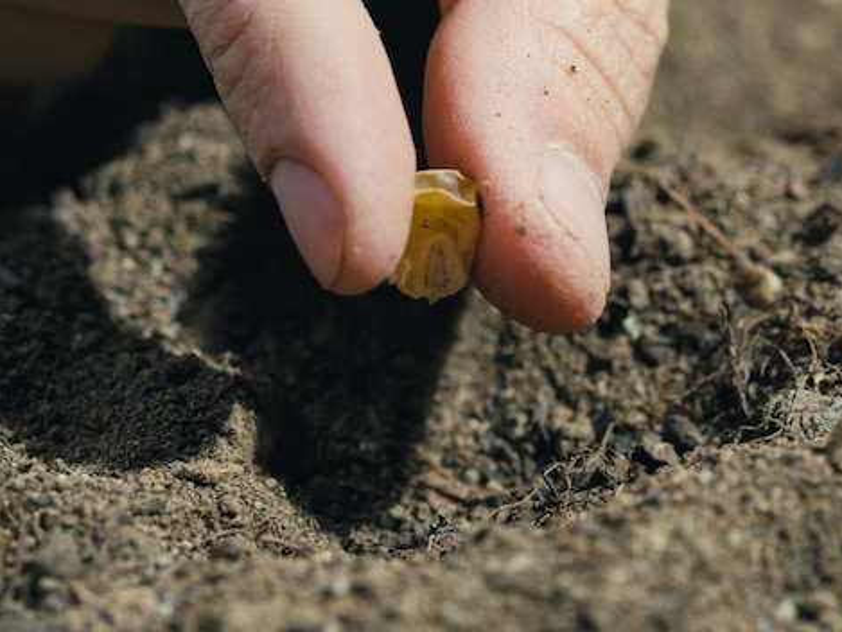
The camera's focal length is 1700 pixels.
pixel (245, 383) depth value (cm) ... 14.6
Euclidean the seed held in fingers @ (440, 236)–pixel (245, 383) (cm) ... 2.3
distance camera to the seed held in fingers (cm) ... 13.5
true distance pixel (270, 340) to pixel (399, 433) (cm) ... 1.5
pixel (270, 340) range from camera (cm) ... 15.6
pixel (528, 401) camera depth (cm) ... 15.3
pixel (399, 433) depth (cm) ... 15.1
